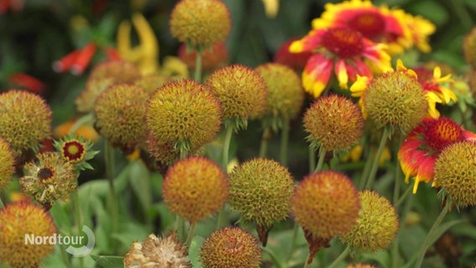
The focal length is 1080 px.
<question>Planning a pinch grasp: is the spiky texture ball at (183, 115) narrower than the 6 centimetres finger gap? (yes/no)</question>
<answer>yes</answer>
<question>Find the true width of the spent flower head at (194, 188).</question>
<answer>2.3 centimetres</answer>
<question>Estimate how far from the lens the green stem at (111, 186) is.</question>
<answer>49.7 centimetres</answer>
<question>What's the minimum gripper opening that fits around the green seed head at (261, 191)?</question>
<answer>2.6 centimetres</answer>
